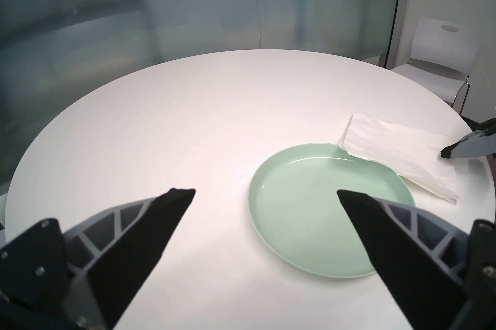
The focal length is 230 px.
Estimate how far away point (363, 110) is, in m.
0.458
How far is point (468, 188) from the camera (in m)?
0.274
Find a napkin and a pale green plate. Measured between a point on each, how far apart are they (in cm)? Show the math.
Napkin: at (398, 147), depth ≈ 35.2 cm
Pale green plate: at (316, 211), depth ≈ 25.7 cm
Offset in the image plane ≈ 16.8 cm
Depth offset = 35.2 − 25.7 = 9.5 cm
Distance = √(offset in the image plane² + depth offset²) = √(16.8² + 9.5²) = 19.3 cm
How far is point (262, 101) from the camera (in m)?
0.502
